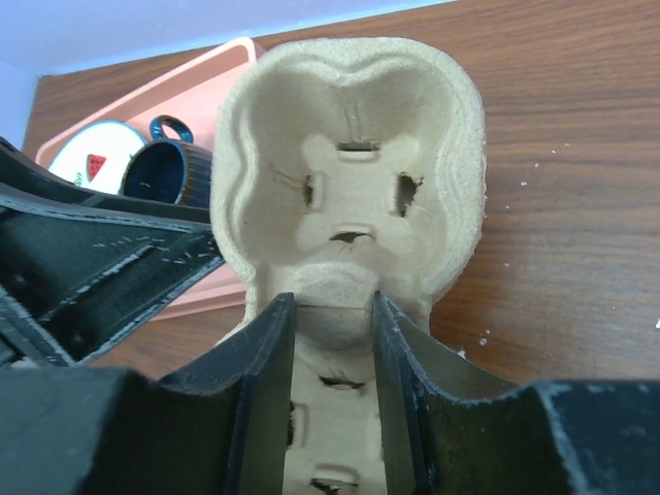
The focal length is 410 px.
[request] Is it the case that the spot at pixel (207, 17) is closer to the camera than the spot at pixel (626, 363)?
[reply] no
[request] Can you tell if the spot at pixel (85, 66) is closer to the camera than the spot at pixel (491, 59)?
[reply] no
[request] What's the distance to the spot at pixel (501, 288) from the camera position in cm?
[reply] 26.4 cm
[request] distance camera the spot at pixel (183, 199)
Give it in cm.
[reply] 29.8 cm
